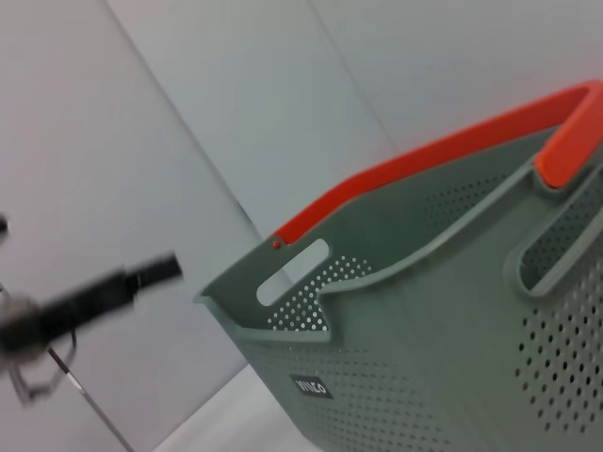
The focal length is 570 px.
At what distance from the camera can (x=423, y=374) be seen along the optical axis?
1.084 ft

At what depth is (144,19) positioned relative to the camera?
86.0 centimetres

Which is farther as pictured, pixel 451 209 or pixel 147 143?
pixel 147 143

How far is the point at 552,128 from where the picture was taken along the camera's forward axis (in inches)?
18.02

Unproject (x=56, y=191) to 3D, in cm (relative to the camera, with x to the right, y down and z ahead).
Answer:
(-37.4, -5.4, 85.6)

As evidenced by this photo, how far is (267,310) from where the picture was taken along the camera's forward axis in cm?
63.7

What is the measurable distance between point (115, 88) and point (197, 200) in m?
0.22

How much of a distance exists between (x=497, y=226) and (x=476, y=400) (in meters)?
0.10

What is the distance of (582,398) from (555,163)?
5.56 inches

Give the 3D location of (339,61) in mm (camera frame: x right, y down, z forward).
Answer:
(35, -182, 625)

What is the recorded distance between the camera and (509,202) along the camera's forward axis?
31.7 centimetres

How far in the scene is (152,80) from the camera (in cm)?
93.5

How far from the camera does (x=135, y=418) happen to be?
869 mm

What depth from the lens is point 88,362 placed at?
85.1 centimetres

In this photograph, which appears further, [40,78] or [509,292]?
[40,78]

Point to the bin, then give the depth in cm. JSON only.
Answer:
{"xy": [424, 367], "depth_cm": 32.7}

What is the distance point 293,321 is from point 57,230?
421 mm

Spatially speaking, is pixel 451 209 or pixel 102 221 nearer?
pixel 451 209
